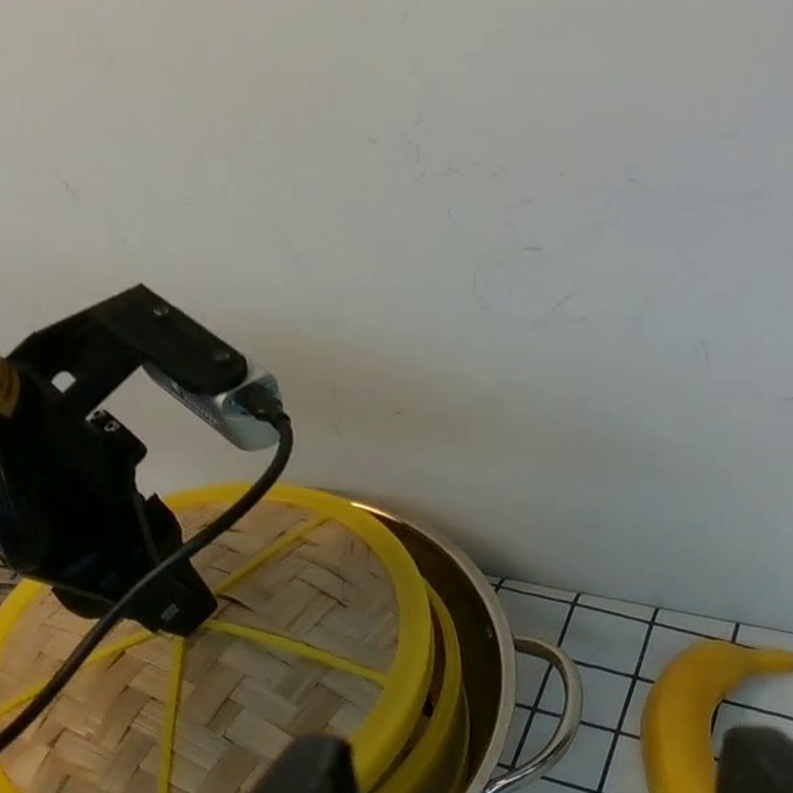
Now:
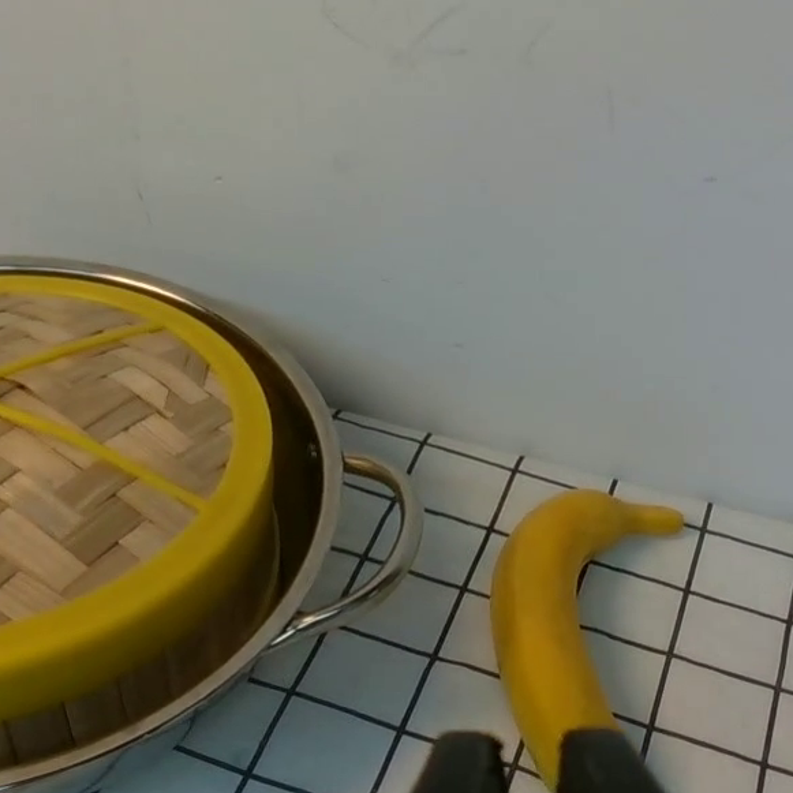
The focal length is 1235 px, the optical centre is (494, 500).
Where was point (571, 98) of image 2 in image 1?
[674, 346]
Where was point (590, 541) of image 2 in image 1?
[719, 686]
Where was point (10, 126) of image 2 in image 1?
hidden
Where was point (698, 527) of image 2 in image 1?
out of view
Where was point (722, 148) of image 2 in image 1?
out of view
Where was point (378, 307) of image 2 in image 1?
[529, 499]
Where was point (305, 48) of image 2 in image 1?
[461, 320]
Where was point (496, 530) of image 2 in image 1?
[640, 677]
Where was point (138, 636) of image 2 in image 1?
out of view
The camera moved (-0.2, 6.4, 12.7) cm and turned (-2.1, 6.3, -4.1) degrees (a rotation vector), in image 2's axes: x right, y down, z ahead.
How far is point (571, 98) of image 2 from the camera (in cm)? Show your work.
Match in image 1: (674, 346)
Lens distortion: small
With the camera's turn undone = (674, 346) rotated by (2.1, -6.3, 4.1) degrees = (550, 310)
Parallax in y = 310 - 98 = 212 px
Pixels from centre = 310 - 500 = -190 px
Depth = (focal length * move down - pixels from centre * move ahead) / parallax = (1235 * 6.4 - (-190) * 12.7) / 212 = (7904 - (-2413)) / 212 = 10317 / 212 = 48.7 cm
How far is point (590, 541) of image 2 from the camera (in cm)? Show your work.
Match in image 1: (719, 686)
Lens distortion: small
With the camera's turn undone = (719, 686) rotated by (2.1, -6.3, 4.1) degrees = (568, 648)
Parallax in y = 648 - 541 = 107 px
Pixels from centre = 648 - 500 = 148 px
Depth = (focal length * move down - pixels from centre * move ahead) / parallax = (1235 * 6.4 - 148 * 12.7) / 107 = (7904 - 1879.6) / 107 = 6024.4 / 107 = 56.3 cm
